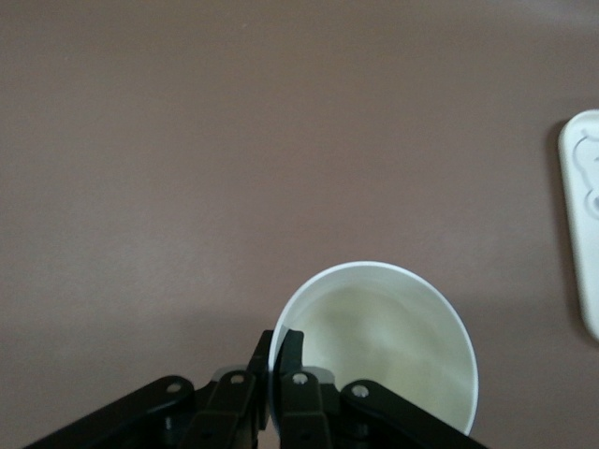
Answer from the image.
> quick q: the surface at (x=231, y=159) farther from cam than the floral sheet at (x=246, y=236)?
I can't answer that: there isn't a floral sheet in the photo.
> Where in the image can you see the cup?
(x=384, y=341)
